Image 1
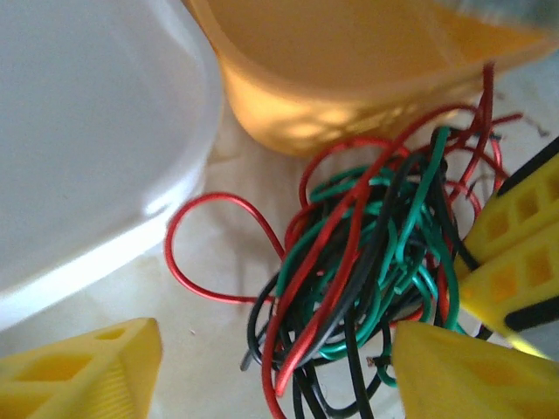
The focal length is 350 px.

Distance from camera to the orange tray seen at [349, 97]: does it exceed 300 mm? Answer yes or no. No
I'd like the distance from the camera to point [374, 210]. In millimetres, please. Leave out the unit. 124
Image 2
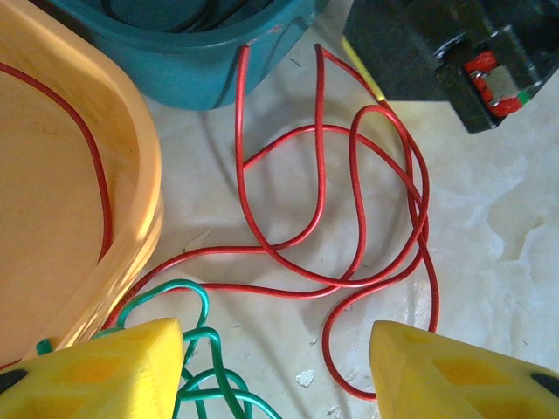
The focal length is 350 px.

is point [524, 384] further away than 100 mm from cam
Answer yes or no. No
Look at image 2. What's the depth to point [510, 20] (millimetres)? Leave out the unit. 84
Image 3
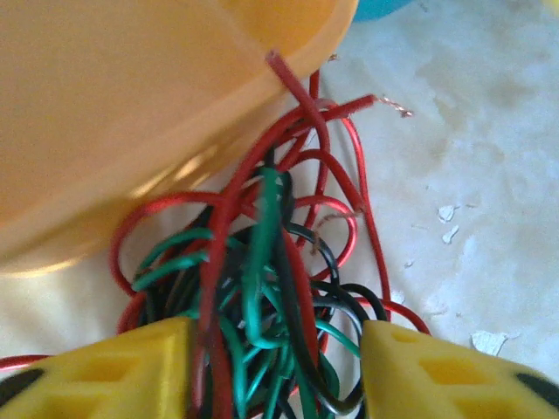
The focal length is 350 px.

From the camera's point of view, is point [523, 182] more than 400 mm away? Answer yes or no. No
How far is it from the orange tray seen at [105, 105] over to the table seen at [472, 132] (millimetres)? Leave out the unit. 170
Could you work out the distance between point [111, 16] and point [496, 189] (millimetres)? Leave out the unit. 193
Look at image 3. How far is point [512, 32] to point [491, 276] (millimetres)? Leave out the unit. 147
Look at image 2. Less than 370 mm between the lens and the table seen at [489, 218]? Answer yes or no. Yes
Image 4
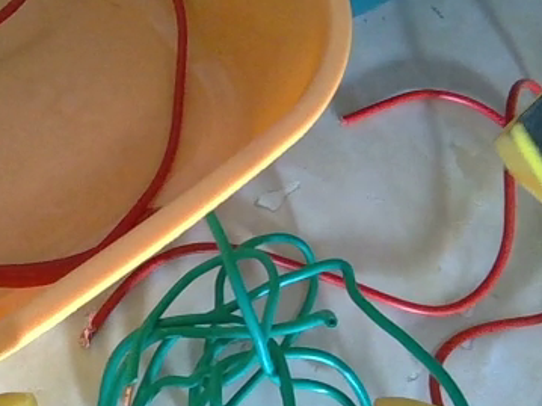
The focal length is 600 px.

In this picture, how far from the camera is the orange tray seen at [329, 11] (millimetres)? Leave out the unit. 146
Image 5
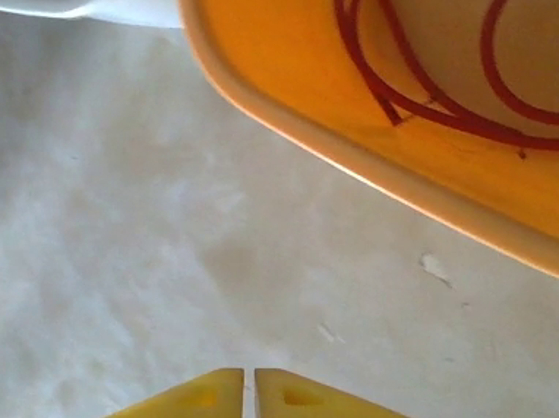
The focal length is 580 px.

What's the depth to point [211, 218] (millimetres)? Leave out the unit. 227
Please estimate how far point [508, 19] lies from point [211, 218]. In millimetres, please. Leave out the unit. 125
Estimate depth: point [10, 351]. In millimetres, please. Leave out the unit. 300
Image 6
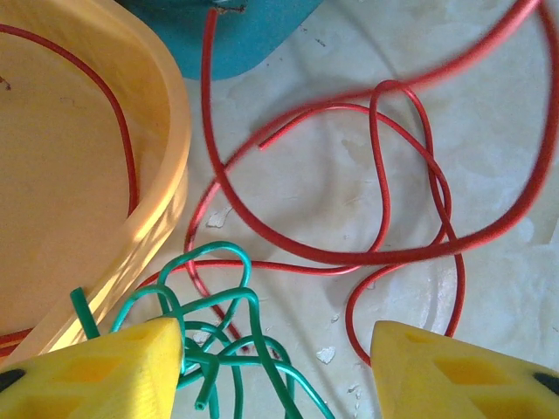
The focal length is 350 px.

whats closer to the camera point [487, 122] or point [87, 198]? point [87, 198]
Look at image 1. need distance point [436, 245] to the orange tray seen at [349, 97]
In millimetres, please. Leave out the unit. 60
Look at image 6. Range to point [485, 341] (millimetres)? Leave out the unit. 154
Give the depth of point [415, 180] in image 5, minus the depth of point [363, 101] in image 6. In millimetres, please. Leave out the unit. -68
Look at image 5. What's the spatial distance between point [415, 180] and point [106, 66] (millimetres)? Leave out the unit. 193
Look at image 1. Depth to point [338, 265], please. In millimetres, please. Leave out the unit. 117
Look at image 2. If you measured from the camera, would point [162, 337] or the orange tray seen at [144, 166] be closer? point [162, 337]
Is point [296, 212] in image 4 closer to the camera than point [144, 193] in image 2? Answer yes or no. No
